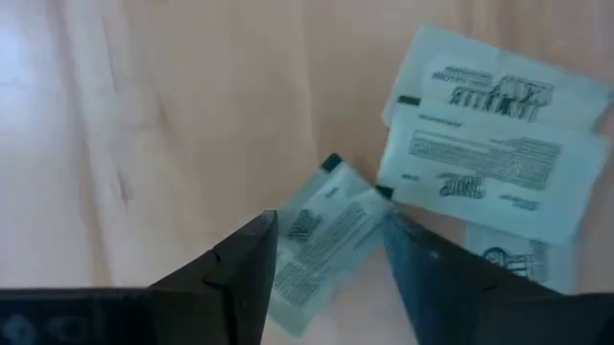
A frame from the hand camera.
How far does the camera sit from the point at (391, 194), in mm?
107 mm.
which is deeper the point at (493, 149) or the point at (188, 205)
The point at (188, 205).
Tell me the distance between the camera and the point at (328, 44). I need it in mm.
107 mm.
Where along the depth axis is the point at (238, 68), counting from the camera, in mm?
112 mm.
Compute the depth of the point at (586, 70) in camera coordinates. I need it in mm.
97 mm.
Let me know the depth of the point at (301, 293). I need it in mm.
113 mm.
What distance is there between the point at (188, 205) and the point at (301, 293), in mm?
55 mm.
